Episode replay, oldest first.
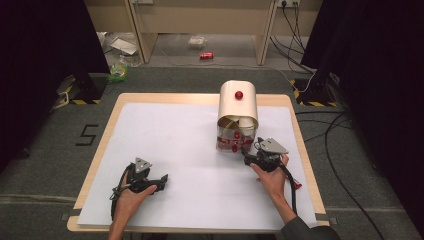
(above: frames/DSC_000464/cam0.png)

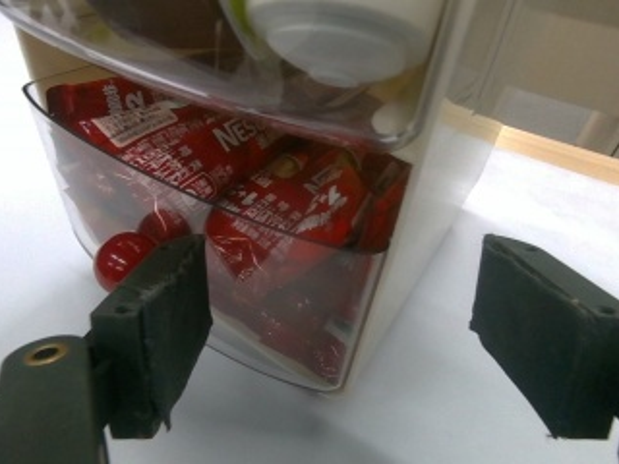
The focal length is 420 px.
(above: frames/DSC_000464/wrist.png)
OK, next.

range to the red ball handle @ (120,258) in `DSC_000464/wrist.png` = 3.5 inches.
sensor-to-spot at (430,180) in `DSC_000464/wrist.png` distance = 3.5 inches.
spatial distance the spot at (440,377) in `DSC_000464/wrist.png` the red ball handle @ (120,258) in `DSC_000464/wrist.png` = 4.8 inches.
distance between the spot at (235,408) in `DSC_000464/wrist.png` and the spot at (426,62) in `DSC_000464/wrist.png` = 4.7 inches.
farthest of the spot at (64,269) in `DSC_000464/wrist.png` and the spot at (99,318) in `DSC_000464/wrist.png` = The spot at (64,269) in `DSC_000464/wrist.png`.
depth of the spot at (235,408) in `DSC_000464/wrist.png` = 5.5 inches.
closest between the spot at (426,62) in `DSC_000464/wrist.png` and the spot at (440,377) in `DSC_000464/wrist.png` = The spot at (426,62) in `DSC_000464/wrist.png`.
